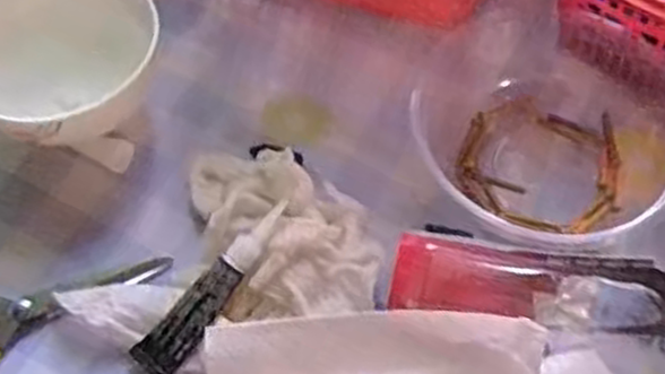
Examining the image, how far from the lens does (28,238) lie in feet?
1.212

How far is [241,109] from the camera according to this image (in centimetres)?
40.0

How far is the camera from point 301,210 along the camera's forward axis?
1.135 feet

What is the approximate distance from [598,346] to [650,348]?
2.1cm

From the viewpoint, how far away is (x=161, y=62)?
412mm

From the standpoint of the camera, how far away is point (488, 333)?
0.982ft

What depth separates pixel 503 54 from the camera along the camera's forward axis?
40.9cm

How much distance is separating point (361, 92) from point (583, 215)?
0.392 feet

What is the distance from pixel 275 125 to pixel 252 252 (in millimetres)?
82

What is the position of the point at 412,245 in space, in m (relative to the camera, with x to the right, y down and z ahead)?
(0.034, 0.024, 0.350)

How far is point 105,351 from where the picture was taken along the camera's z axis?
338 mm

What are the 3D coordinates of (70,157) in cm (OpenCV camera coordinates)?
(-11.7, -1.3, 38.3)

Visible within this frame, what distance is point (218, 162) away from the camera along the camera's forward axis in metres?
0.380

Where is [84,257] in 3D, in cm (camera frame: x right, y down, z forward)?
(-10.4, 2.9, 36.1)

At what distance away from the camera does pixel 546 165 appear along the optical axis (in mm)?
371
